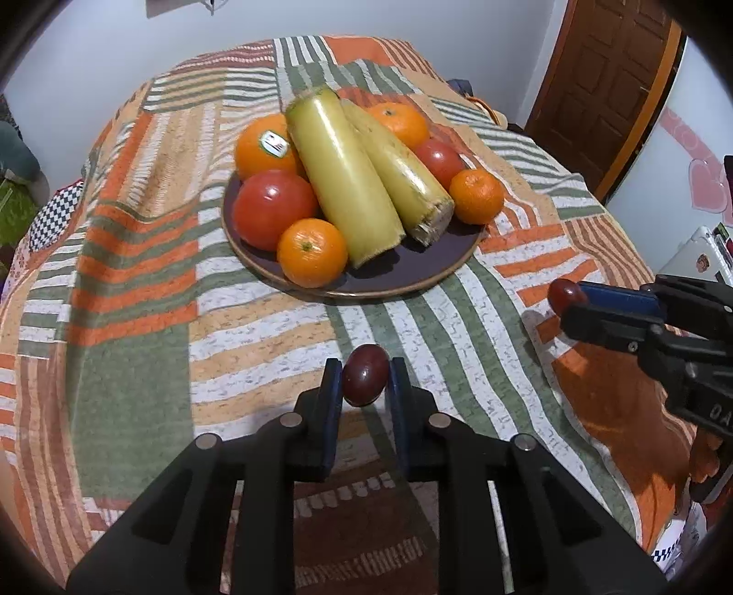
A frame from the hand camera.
depth difference (the spot at (x=509, y=142) farther than the spot at (x=296, y=108)): 159 millimetres
distance between the spot at (x=483, y=146) and the spot at (x=297, y=86): 257 millimetres
camera depth of the spot at (x=349, y=394): 112 millimetres
extra camera distance the spot at (x=297, y=86) compared to the spot at (x=380, y=154): 146 millimetres
the spot at (x=426, y=262)–the spot at (x=509, y=142) distance: 268 millimetres
viewer distance to the spot at (x=483, y=146): 268 millimetres
sensor-to-spot at (x=426, y=262) distance: 161 millimetres
dist the spot at (x=380, y=154) to the spot at (x=296, y=108): 58 millimetres
